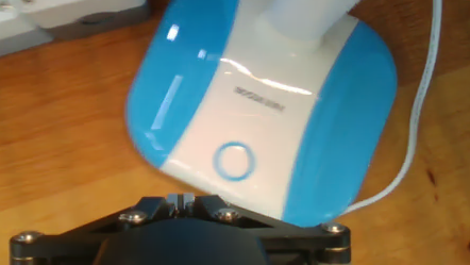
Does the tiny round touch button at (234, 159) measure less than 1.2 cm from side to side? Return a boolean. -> false
